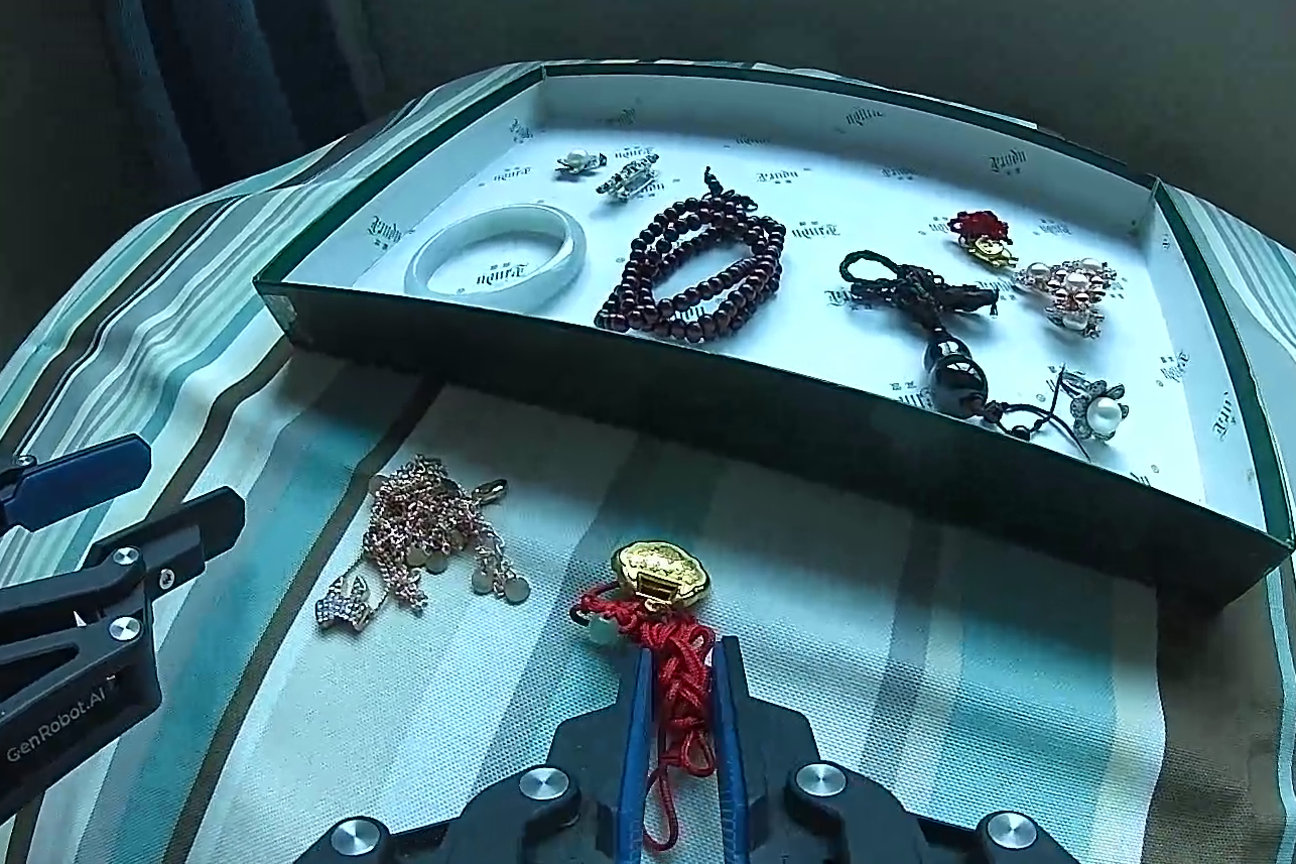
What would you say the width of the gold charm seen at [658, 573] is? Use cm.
2.0 cm
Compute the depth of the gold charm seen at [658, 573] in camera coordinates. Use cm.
13.2 cm
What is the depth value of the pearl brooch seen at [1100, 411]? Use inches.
5.8 in
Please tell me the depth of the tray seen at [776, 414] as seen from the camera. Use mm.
137 mm
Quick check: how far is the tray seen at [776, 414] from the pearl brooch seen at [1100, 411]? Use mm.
99 mm
